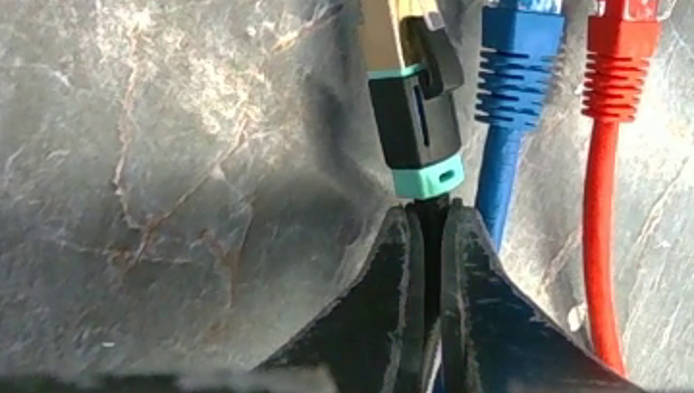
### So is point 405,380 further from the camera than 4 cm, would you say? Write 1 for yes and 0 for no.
1

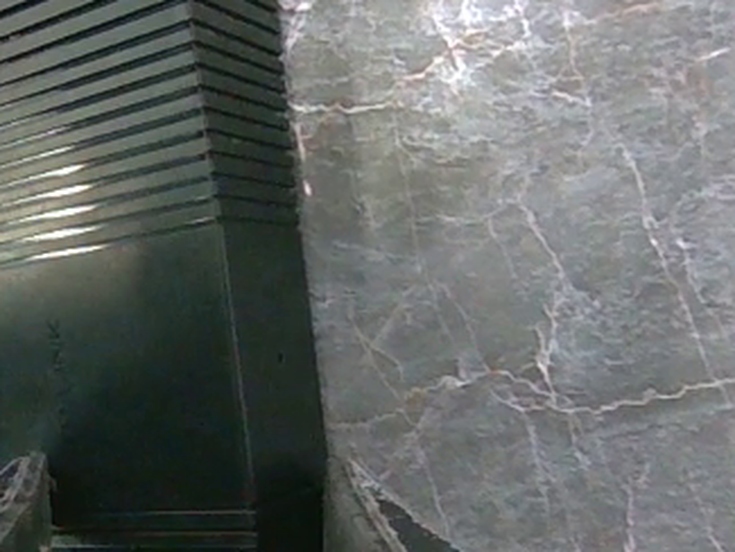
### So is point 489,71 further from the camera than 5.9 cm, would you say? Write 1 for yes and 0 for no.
1

